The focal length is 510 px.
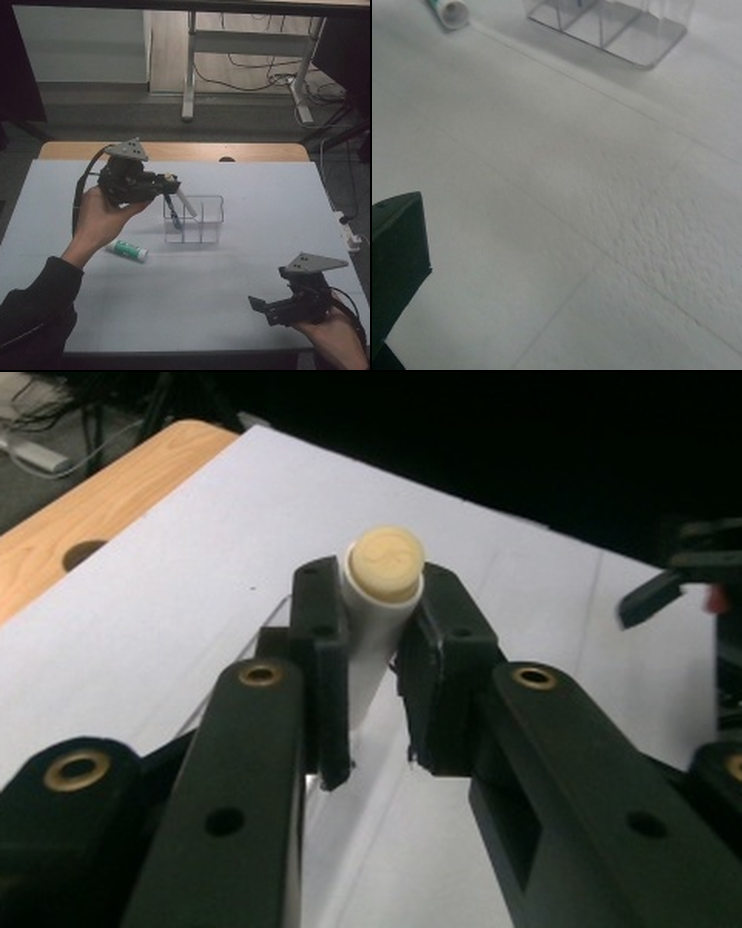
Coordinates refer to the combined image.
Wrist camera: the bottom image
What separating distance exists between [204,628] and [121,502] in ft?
0.653

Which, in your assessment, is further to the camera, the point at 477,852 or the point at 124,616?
the point at 124,616

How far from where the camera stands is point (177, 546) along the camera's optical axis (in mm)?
416

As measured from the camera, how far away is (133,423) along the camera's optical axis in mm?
1575

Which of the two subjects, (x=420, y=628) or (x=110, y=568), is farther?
(x=110, y=568)

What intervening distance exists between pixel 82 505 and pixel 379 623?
47.0 centimetres

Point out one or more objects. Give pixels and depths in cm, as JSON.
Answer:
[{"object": "white tube", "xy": [372, 620], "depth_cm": 9.9}]

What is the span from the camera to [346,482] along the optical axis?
1.677ft

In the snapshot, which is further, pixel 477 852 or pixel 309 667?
pixel 477 852

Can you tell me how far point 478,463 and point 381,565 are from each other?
0.912 meters

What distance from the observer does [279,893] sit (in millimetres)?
47

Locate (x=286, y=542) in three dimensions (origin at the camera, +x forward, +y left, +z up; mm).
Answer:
(444, 76, 96)

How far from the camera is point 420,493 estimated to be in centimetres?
52.1

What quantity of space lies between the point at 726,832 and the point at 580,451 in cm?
92.6

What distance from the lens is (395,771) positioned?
32.5cm

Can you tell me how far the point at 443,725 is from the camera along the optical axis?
0.304 feet

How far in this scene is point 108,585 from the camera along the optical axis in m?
0.377

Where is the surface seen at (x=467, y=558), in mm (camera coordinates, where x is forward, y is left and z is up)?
(470, -87, 84)
